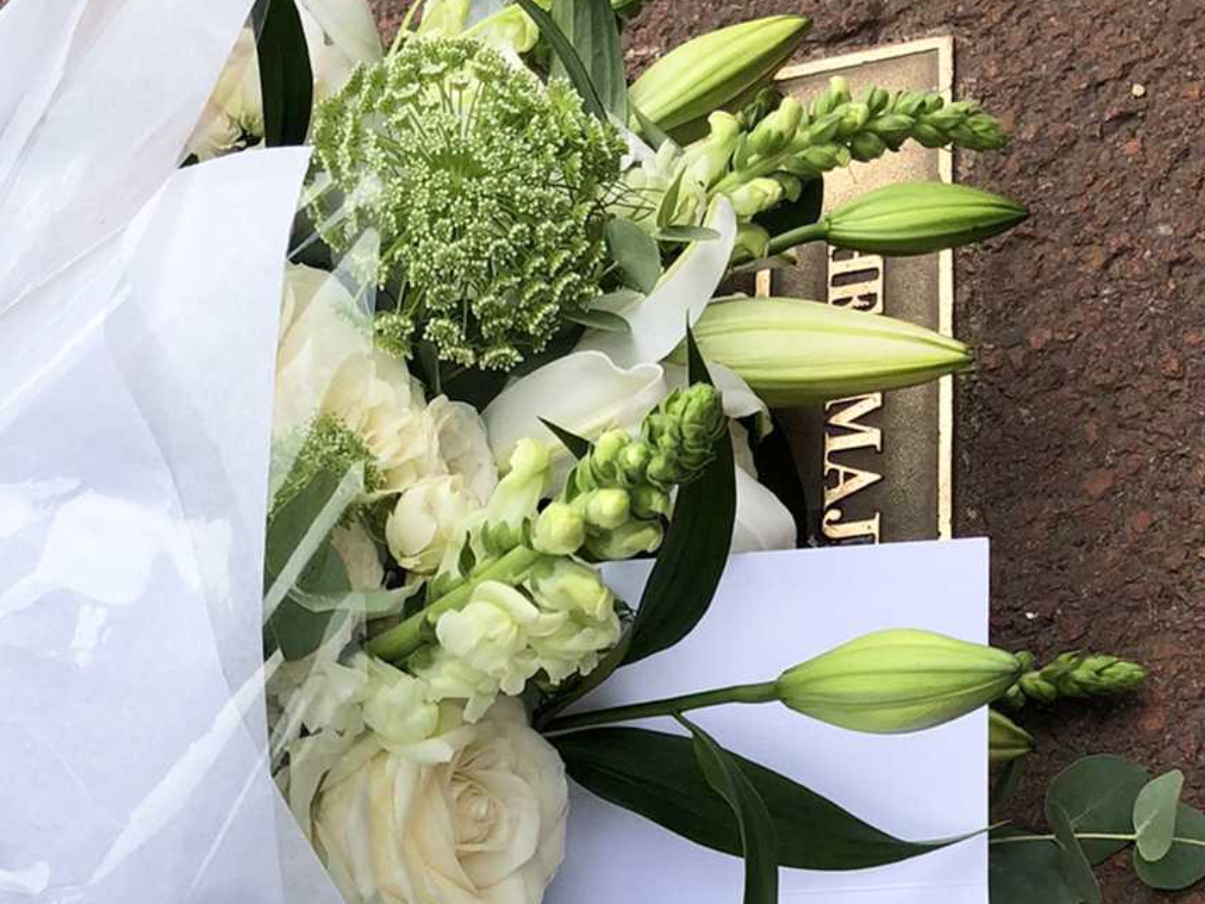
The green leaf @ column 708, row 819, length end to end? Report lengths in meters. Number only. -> 0.119
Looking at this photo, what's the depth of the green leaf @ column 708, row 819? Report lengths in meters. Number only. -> 0.741
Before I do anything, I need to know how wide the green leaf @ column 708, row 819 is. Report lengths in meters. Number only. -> 0.026
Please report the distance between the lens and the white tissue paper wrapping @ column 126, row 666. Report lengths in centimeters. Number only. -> 66.4
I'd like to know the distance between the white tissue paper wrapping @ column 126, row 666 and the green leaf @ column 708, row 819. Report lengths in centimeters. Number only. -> 18.2
